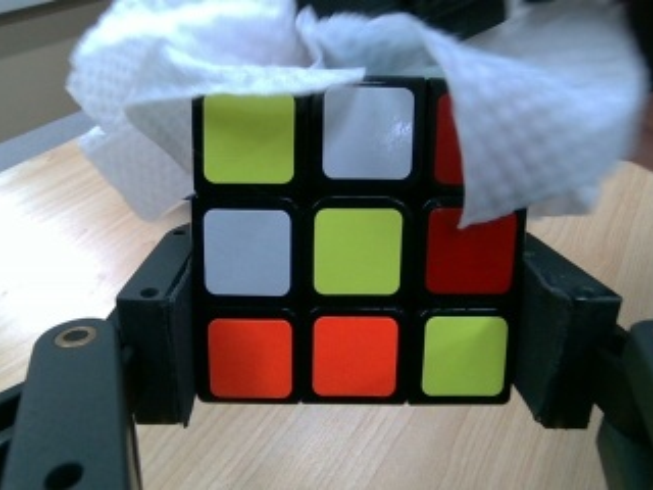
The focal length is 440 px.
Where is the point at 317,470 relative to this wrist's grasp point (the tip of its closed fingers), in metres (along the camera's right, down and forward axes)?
(-0.006, 0.090, 0.068)

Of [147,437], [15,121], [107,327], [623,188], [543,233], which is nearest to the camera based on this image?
[107,327]

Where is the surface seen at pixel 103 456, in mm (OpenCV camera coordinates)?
(-25, 23, 47)

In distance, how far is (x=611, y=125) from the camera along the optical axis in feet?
0.28

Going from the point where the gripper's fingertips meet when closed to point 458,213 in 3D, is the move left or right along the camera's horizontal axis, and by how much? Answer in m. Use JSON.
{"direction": "right", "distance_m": 0.021}

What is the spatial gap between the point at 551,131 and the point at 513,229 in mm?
21

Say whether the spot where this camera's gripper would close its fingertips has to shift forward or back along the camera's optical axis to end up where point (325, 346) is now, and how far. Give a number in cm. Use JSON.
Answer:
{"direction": "back", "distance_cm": 2.8}

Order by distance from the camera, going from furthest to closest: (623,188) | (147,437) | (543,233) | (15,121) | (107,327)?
1. (15,121)
2. (623,188)
3. (543,233)
4. (147,437)
5. (107,327)

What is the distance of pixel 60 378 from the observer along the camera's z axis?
0.06 meters

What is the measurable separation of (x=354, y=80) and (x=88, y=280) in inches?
10.57

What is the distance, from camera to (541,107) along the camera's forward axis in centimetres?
8.5

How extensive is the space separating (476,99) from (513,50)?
0.02 metres

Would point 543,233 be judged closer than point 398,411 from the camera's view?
No

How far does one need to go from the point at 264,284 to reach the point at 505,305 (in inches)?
1.78

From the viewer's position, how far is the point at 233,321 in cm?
8.3

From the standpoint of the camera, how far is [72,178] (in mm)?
402

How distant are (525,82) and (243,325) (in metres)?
0.07

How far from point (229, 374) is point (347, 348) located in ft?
0.08

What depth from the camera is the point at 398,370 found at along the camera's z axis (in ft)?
0.28

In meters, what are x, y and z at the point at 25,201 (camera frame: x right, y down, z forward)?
(-0.269, -0.039, 0.376)

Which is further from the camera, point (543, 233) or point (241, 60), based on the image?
point (543, 233)

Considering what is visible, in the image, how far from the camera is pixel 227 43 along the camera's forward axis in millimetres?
92

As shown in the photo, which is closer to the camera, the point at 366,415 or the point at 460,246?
the point at 460,246

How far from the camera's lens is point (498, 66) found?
3.40 inches

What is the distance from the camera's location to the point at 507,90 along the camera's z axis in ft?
0.28

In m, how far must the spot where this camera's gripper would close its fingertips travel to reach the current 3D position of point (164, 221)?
0.26

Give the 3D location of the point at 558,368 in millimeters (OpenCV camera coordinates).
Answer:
(38, 20, 75)
